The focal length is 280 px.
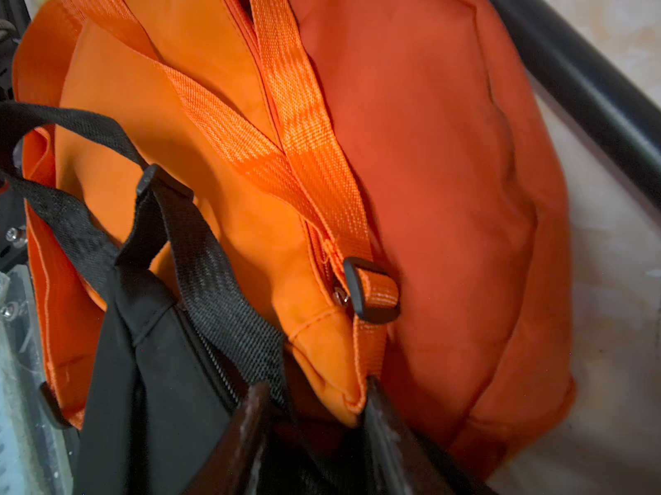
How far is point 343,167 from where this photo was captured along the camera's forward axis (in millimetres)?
112

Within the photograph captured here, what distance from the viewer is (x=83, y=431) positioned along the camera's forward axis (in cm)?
11.6

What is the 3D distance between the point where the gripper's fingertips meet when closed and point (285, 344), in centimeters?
1.9

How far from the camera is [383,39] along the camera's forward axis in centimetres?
11.7

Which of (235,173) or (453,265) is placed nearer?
(453,265)

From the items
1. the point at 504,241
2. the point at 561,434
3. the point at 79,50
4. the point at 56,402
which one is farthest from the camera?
the point at 79,50

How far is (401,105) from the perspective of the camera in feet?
0.368

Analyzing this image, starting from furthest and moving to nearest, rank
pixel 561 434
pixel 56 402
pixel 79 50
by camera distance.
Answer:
1. pixel 79 50
2. pixel 56 402
3. pixel 561 434

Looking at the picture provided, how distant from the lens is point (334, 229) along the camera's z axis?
10.3cm

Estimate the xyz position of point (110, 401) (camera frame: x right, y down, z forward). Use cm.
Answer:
(-9.1, 5.9, 11.1)

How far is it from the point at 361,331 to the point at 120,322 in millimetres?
105

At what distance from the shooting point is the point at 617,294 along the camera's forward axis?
0.128 m

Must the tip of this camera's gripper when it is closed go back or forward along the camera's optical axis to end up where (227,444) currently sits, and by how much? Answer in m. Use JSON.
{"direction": "back", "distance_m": 0.028}

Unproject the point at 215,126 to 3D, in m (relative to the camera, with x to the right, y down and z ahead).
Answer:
(-0.054, -0.053, 0.125)

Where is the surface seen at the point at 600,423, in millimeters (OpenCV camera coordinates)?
(108, 66, 121)

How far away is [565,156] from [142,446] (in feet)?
0.722

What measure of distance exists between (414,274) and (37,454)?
241 mm

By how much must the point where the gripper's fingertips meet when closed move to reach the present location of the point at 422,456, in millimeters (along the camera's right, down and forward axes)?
(26, -3, -31)

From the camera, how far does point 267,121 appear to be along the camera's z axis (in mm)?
123

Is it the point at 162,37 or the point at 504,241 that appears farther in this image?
the point at 162,37

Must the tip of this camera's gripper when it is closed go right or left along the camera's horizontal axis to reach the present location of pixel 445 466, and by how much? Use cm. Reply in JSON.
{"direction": "right", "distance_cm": 3.6}

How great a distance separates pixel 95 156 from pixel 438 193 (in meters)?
0.190

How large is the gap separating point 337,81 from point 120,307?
132 mm

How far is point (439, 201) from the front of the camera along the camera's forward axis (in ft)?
0.343

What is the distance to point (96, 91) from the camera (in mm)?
166

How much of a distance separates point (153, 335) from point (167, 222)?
0.043 meters
